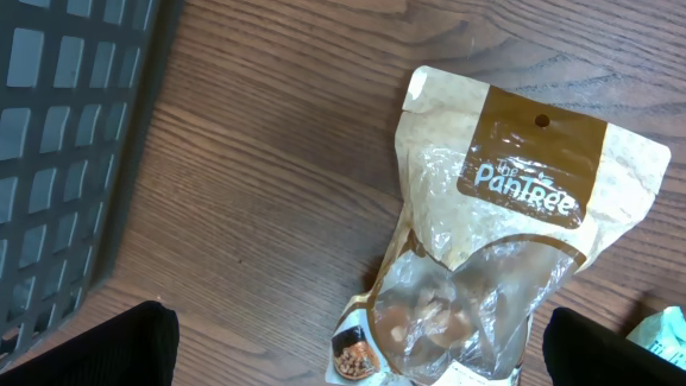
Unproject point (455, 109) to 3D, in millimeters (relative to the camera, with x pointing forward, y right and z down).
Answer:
(216, 64, -47)

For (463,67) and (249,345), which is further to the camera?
(249,345)

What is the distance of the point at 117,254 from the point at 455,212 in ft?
0.940

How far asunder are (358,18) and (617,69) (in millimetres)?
162

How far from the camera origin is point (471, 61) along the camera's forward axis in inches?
9.43

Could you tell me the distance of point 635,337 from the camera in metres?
0.234

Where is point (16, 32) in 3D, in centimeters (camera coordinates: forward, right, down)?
(15.9, -13.2, -6.5)

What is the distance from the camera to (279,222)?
0.295 m

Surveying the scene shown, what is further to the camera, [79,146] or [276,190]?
[276,190]

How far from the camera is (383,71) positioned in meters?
0.254

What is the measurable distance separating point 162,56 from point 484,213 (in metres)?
0.249

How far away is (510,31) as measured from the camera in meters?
0.231

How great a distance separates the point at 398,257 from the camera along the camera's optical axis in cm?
25.7

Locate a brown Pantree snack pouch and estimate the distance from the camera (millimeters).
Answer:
[497, 247], 226 millimeters

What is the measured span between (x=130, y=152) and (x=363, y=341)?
8.80 inches

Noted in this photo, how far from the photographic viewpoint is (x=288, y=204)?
0.290 meters

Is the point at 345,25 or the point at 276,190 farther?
the point at 276,190

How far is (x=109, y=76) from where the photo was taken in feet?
0.734
